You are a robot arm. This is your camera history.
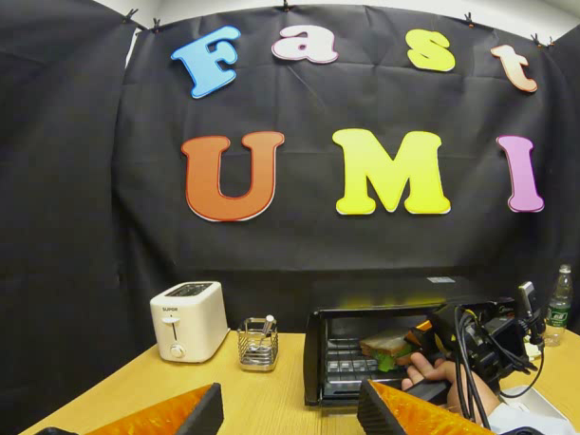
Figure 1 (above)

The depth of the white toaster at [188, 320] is 0.526 m.
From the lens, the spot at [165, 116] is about 0.864 m away.
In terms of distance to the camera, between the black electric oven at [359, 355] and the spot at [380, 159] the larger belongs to the spot at [380, 159].
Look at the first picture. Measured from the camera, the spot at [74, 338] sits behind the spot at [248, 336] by 0.081 m.
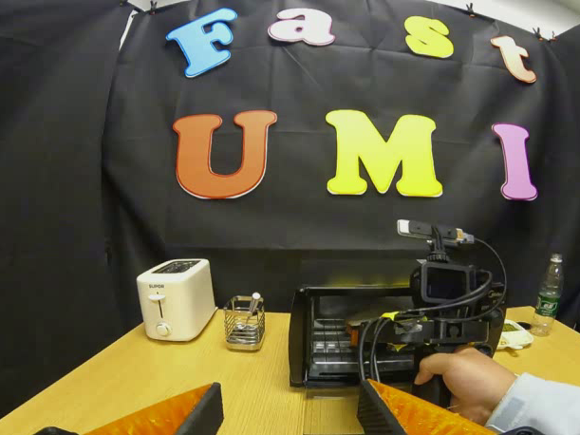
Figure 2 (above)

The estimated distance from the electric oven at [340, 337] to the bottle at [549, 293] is 0.481 m.
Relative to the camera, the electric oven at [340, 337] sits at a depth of 0.490 m.
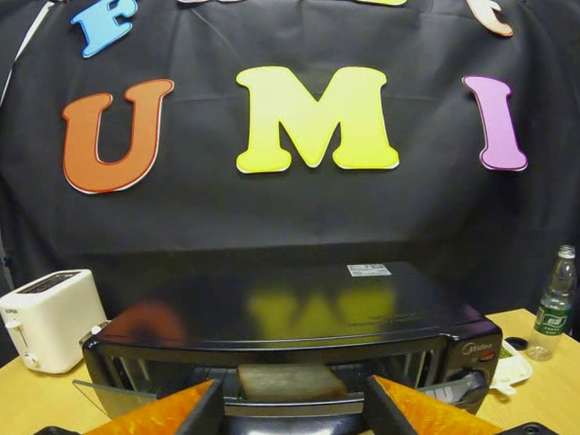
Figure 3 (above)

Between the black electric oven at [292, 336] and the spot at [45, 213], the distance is 0.728 m.
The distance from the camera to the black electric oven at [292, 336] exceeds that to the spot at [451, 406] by 0.095 m.
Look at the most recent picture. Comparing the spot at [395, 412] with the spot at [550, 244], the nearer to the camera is the spot at [395, 412].
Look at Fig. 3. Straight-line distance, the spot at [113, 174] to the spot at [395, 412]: 0.683 m.
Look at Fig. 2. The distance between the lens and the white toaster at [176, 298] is 0.530 m.
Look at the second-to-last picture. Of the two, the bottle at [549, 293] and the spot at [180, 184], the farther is the spot at [180, 184].
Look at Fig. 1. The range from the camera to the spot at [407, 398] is 0.107 m.
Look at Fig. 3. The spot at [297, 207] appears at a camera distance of 0.593 m.
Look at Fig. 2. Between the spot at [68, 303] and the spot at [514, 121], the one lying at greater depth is the spot at [514, 121].
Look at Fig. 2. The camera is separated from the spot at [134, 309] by 0.839 m.
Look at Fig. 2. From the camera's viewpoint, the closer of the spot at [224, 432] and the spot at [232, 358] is the spot at [224, 432].
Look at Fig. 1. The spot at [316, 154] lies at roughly 0.838 m from the camera.
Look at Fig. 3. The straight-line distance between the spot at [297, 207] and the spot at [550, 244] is 0.661 m.
